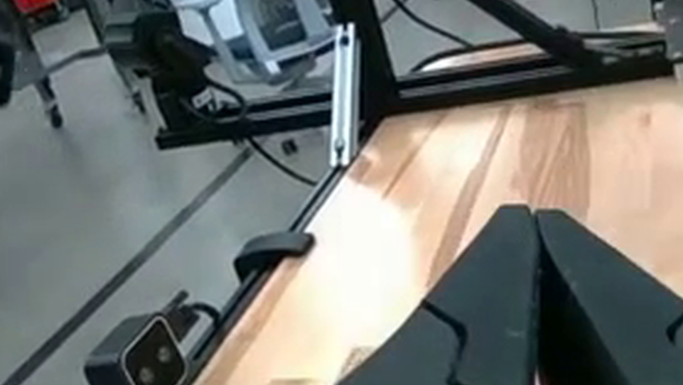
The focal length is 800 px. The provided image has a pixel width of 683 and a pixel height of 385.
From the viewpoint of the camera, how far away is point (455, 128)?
764mm

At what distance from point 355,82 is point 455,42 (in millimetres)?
214

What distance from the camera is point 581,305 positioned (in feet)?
0.251

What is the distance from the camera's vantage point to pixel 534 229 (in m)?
0.095

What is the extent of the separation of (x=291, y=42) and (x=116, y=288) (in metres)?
1.309

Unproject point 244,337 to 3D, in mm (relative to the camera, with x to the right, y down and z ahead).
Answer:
(-61, 94, 555)

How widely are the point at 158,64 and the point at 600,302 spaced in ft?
2.954

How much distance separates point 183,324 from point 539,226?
46.6 cm

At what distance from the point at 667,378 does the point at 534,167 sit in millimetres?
599

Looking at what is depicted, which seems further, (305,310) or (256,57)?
(256,57)

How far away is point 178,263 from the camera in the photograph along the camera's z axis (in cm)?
266.7

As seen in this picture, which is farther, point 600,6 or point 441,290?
point 600,6

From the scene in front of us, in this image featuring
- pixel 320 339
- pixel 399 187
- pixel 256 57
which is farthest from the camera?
pixel 256 57

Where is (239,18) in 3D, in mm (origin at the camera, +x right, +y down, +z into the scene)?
(-412, -726, 3348)

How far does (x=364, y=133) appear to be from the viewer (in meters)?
0.833

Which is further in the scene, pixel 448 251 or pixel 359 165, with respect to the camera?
pixel 359 165

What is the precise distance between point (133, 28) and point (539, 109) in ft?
1.496

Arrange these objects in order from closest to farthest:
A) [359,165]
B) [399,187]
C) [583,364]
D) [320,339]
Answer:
[583,364]
[320,339]
[399,187]
[359,165]

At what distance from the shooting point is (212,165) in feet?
11.171

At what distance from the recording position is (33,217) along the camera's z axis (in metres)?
3.470

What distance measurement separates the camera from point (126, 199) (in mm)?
3332

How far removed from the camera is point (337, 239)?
0.640m

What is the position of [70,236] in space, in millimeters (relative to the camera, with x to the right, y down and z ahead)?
(-981, 151, 3150)
